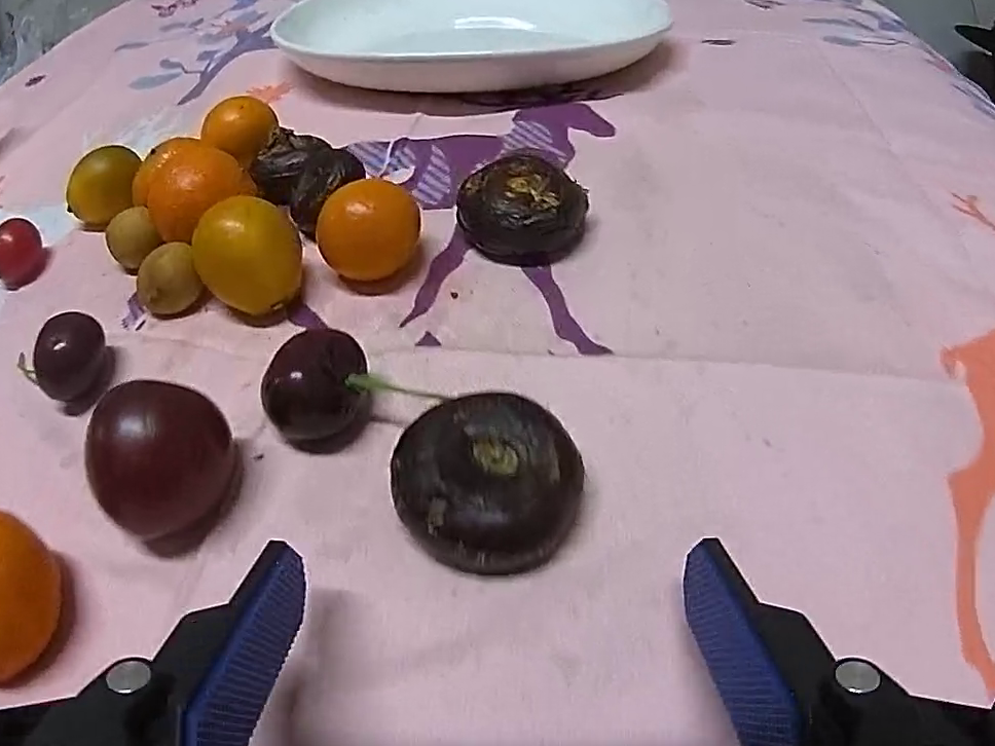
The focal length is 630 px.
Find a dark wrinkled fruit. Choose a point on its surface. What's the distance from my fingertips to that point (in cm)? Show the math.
Where the fingertips would meet: at (502, 560), depth ≈ 12.9 cm
Dark wrinkled fruit: at (483, 472), depth ≈ 13.6 cm
Ahead = object depth − fingertip depth = 13.6 − 12.9 = 0.7 cm
Right of the fingertips ≈ -0.4 cm
Down from the fingertips ≈ -1.8 cm
Straight-line distance = √(ahead² + right² + down²) = √(0.7² + (-0.4)² + (-1.8)²) = 2.0 cm
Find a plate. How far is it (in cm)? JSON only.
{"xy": [454, 26], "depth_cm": 39.9}
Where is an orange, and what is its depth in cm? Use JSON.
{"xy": [369, 221], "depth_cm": 19.3}
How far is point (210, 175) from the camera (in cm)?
20.3
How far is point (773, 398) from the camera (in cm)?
16.6
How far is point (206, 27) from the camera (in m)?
0.465
